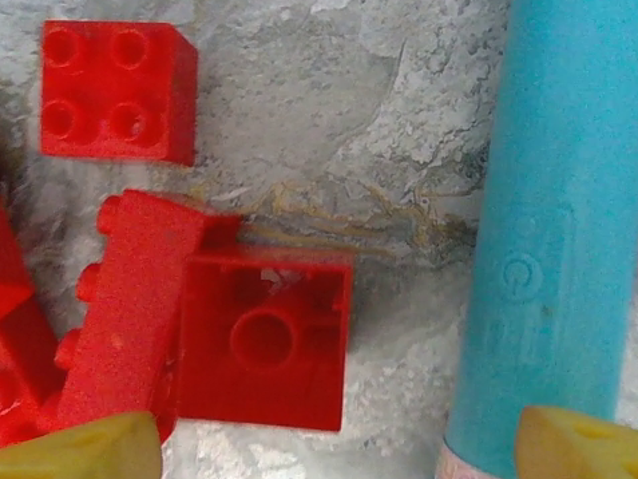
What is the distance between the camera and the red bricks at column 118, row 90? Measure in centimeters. about 12.1 centimeters
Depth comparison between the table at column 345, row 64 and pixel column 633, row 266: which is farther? the table at column 345, row 64
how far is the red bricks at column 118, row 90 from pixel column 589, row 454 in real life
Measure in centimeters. about 11.7 centimeters
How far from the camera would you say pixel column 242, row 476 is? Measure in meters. about 0.144 meters
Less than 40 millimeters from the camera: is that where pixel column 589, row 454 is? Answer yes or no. no
